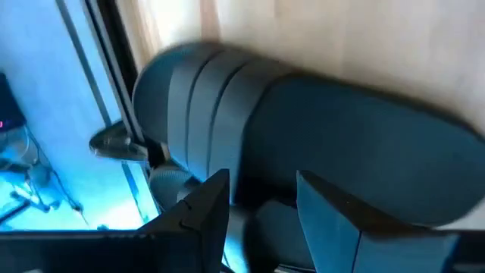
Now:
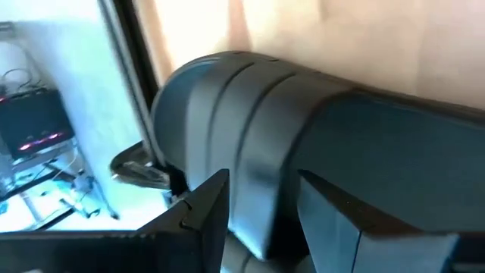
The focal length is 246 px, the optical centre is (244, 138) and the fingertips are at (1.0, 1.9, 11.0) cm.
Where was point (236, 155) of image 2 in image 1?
[209, 128]
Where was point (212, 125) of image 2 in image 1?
[190, 103]
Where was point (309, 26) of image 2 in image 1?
[266, 20]
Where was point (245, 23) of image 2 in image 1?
[215, 15]
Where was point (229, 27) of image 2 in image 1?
[201, 18]
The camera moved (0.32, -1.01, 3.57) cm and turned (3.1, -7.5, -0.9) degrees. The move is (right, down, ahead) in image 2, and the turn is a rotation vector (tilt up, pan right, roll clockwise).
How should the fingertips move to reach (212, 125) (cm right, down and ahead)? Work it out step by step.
Same point in image 1: (190, 103)
Lens distortion: small
Corrected for the turn = (190, 103) rotated by (-3.1, 7.5, 0.9) degrees = (224, 116)
Disparity in x = 224 − 212 = 12 px
Pixels from centre = 224 − 244 = -20 px
Depth = (focal length × move right − pixels from centre × move ahead) / disparity = (246 × 0.32 − (-20) × 3.57) / 12 = (78.72 − (-71.4)) / 12 = 150.12 / 12 = 12.5 cm
Right of the camera = (x − centre x) × depth / focal length = (212 − 244) × 12.5 / 246 = -1.6 cm
Down from the camera = (y − centre y) × depth / focal length = (125 − 138) × 12.5 / 246 = -0.7 cm
From the fingertips = (right, down, depth) − fingertips = (-1.6, -0.7, 12.5) − (1.0, 1.9, 11.0) = (-2.6, -2.6, 1.5) cm
Would closing now pinch that exact spot? no
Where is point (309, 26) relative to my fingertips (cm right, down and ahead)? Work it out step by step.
Same point in image 1: (266, 20)
Lens distortion: small
Corrected for the turn = (266, 20) rotated by (-3.1, 7.5, 0.9) degrees = (300, 34)
Disparity in x = 300 − 309 = -9 px, too small to triangulate
Depth by eye ≈ 13.1 cm
Right of the camera = (x − centre x) × depth / focal length = (309 − 244) × 13.1 / 246 = 3.5 cm
Down from the camera = (y − centre y) × depth / focal length = (26 − 138) × 13.1 / 246 = -6.0 cm
From the fingertips = (right, down, depth) − fingertips = (3.5, -6.0, 13.1) − (1.0, 1.9, 11.0) = (2.5, -7.9, 2.1) cm
Would closing now pinch that exact spot? no
